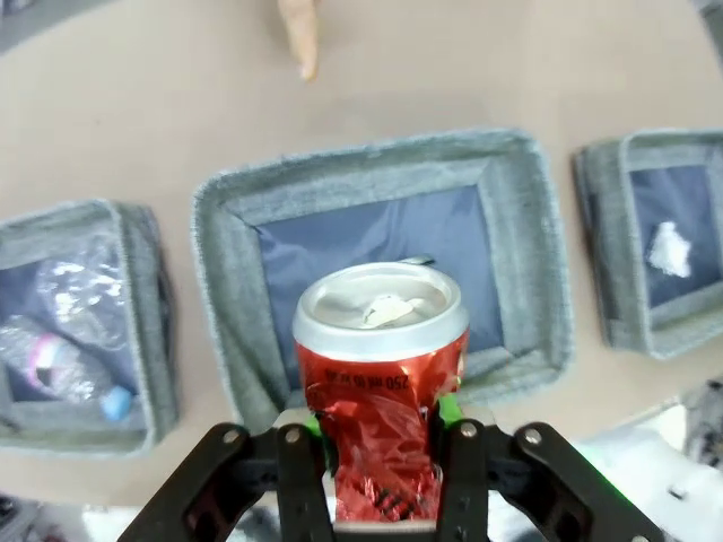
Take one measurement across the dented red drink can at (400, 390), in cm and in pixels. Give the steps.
Real span: about 4.5 cm
Edges: (306, 397), (456, 386)
Span in the image = sqrt((456 - 306)^2 + (397 - 386)^2) = 150 px
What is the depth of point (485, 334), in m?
0.38
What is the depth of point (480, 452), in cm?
9.6
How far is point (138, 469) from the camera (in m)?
0.36
